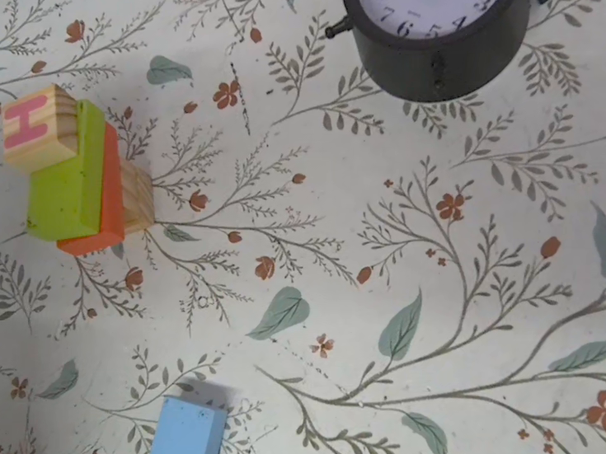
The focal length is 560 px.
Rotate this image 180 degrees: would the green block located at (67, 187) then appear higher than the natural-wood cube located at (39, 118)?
yes
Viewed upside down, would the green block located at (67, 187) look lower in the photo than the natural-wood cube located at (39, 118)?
no
